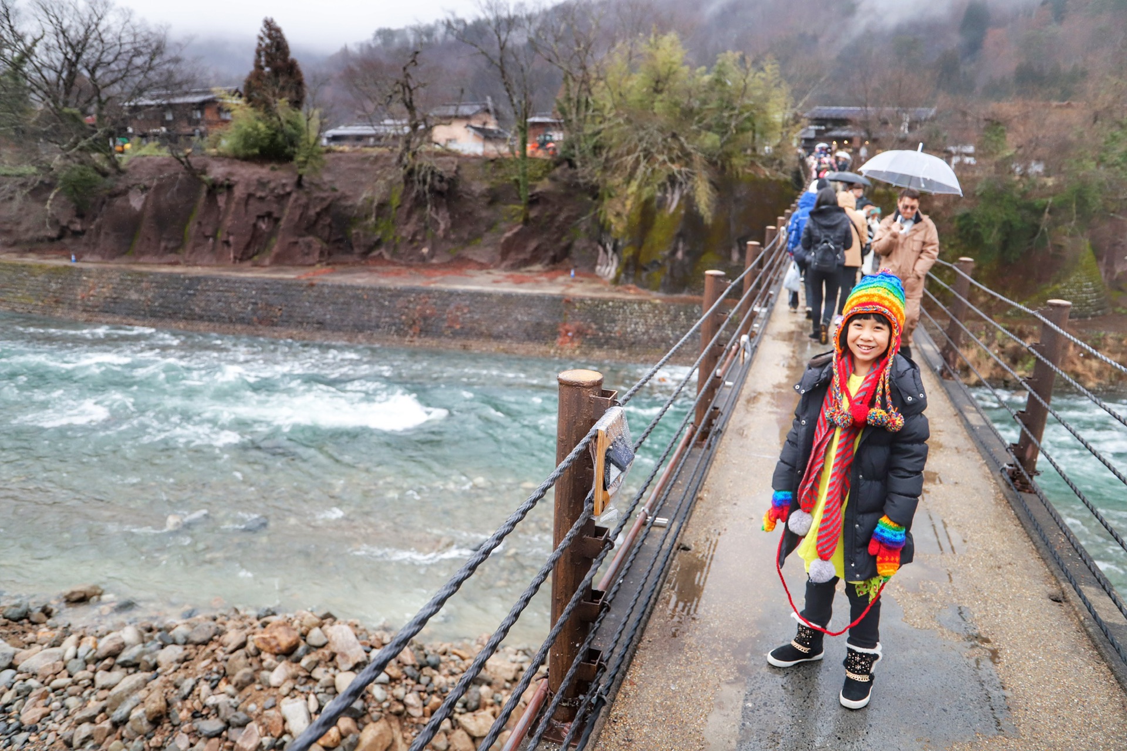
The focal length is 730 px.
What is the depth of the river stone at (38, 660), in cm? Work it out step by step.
Edge pixels: (17, 668), (64, 652)
Real size ≈ 40.1 cm
Size in pixels = √((64 − 17)² + (668 − 652)²) = 50 px
Depth = focal length × real size / size in pixels = 730 × 40.1 / 50 = 585.5 cm
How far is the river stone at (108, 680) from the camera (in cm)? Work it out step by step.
Edge pixels: (93, 678), (126, 676)
Real size ≈ 25.5 cm
Size in pixels = √((126 − 93)² + (678 − 676)²) = 33 px
Depth = focal length × real size / size in pixels = 730 × 25.5 / 33 = 564.1 cm
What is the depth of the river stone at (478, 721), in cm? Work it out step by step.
Edge pixels: (457, 720), (494, 720)
Real size ≈ 27.5 cm
Size in pixels = 494 − 457 = 37 px
Depth = focal length × real size / size in pixels = 730 × 27.5 / 37 = 542.6 cm
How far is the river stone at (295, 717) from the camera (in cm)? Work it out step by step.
Edge pixels: (297, 697), (297, 737)
Real size ≈ 28.8 cm
Size in pixels = 737 − 697 = 40 px
Depth = focal length × real size / size in pixels = 730 × 28.8 / 40 = 525.6 cm
